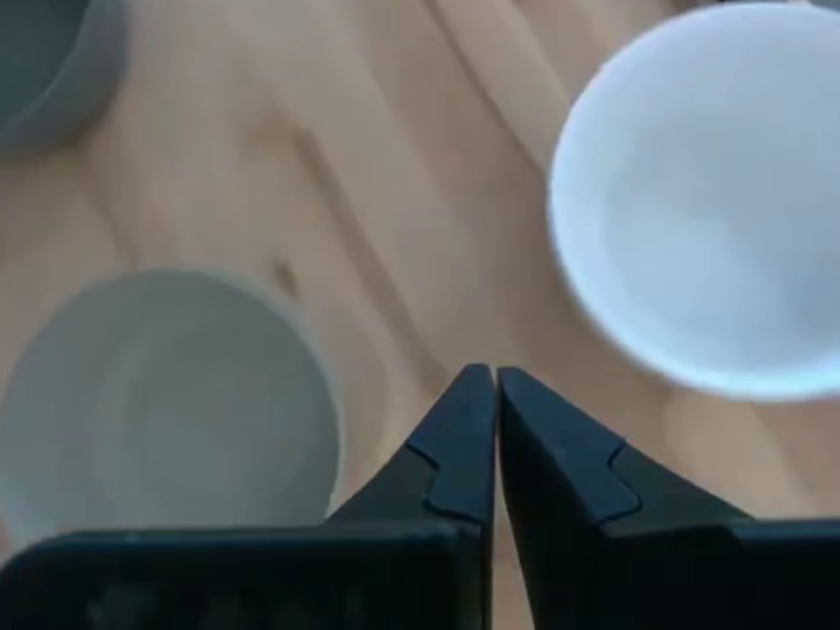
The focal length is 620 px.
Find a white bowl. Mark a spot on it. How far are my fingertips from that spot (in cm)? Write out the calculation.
Where the fingertips would meet: at (509, 392), depth: about 10.9 cm
White bowl: at (768, 213), depth: about 29.4 cm
Ahead = object depth - fingertip depth = 29.4 - 10.9 = 18.5 cm
Right of the fingertips: about 14.1 cm
Down from the fingertips: about -5.3 cm
Total distance = sqrt(ahead^2 + right^2 + down^2) = sqrt(18.5^2 + 14.1^2 + (-5.3)^2) = 23.9 cm
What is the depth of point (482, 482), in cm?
6.7
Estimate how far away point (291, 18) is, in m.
0.345
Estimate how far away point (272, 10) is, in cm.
34.6
